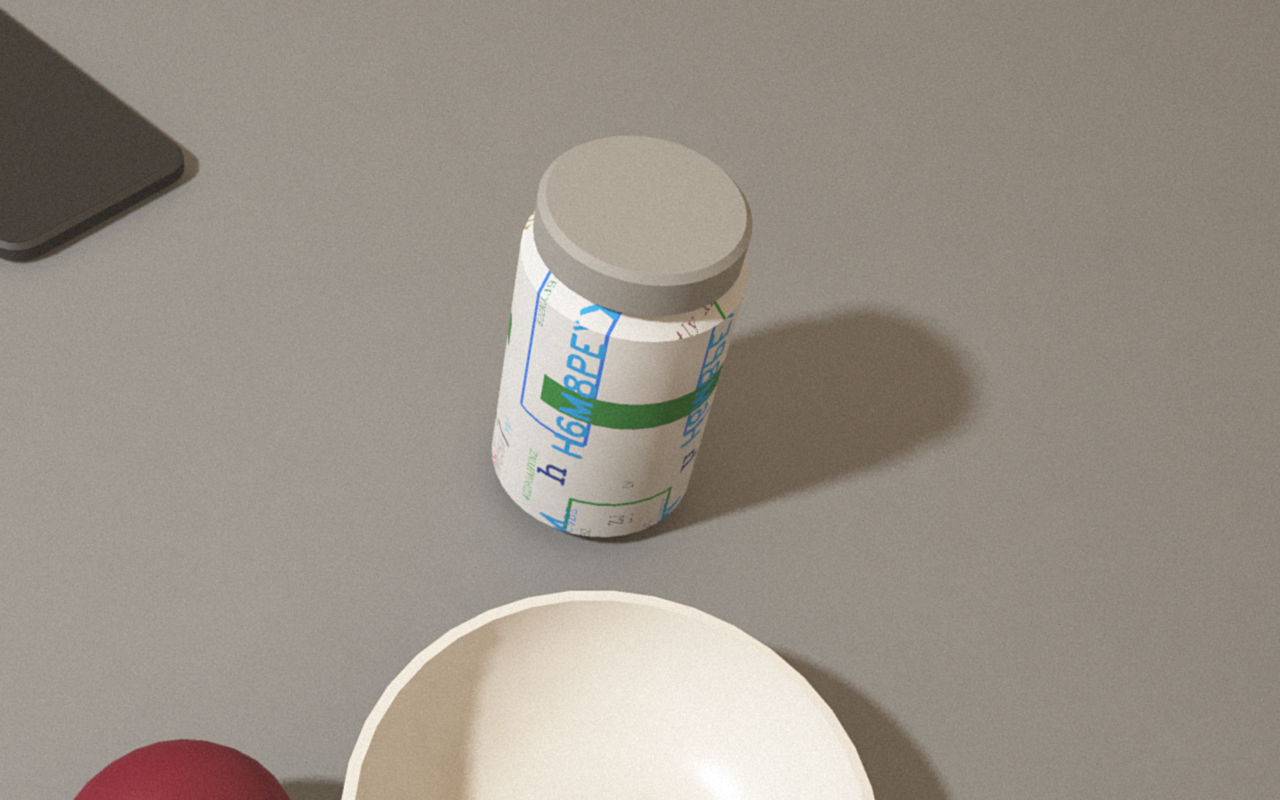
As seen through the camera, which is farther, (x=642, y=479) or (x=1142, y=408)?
(x=1142, y=408)

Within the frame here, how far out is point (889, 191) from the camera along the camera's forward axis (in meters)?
0.617

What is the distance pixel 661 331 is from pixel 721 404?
0.383 ft

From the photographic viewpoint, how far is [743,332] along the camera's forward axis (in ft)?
1.823

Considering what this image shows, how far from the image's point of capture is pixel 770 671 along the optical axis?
1.384 feet

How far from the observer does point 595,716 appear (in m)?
0.436

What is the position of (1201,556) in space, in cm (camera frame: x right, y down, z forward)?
(18.0, 5.0, 52.2)

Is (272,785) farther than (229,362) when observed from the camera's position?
No

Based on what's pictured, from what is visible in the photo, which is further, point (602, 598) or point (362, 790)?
point (602, 598)

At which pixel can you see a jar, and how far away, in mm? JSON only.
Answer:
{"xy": [618, 332], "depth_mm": 417}

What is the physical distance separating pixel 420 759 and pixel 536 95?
0.296 m

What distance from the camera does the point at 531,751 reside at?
43.1 cm

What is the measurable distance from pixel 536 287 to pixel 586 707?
11.3cm

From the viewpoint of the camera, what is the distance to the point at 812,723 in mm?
416

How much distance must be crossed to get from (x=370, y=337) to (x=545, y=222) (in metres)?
0.132

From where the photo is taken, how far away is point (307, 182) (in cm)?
57.0

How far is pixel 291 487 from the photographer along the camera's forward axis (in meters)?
0.483

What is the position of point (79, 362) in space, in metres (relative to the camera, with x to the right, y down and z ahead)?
(-0.173, -0.012, 0.501)
